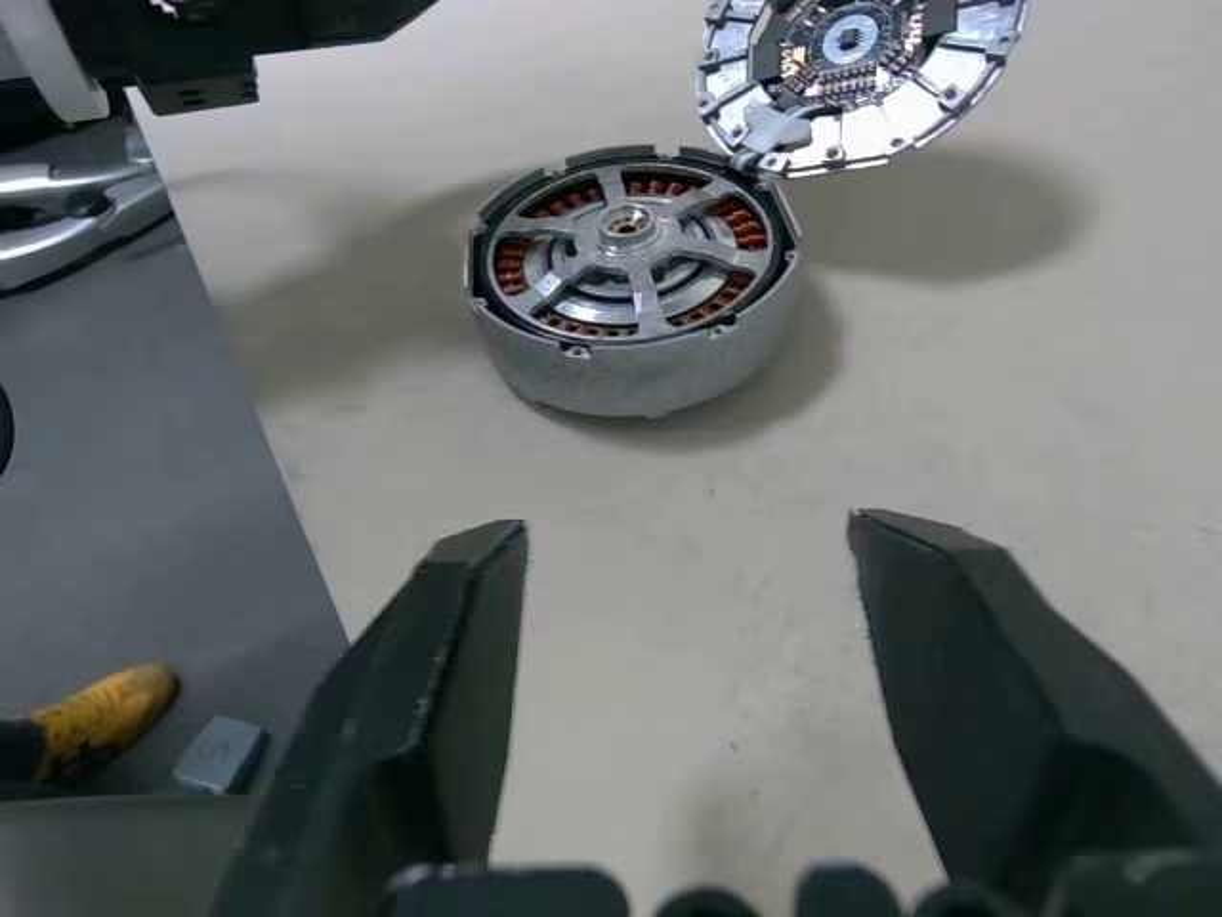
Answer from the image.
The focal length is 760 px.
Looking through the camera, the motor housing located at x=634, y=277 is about 0.189m away.
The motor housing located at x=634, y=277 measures 0.086m across.
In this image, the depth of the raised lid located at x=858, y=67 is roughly 0.198m.
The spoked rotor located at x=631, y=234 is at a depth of 0.196m.
